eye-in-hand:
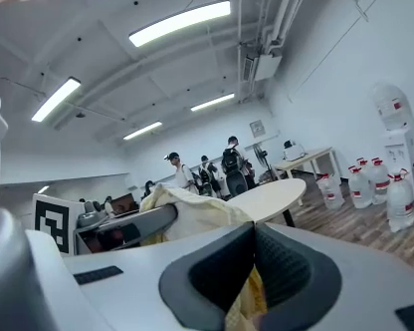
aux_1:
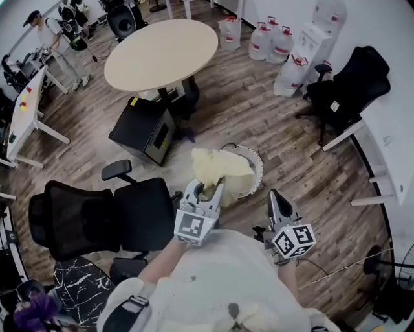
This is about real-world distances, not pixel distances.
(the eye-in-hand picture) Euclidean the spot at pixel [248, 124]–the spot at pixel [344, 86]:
429 centimetres
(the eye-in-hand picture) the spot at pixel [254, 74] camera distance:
340 centimetres
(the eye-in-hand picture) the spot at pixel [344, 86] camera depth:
144 centimetres
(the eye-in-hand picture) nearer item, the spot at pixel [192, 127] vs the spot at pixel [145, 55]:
The spot at pixel [145, 55]
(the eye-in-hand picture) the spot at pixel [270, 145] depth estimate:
556 centimetres
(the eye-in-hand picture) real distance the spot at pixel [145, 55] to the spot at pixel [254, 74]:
269 centimetres
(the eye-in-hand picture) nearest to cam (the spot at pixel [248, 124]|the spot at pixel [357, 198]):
The spot at pixel [357, 198]
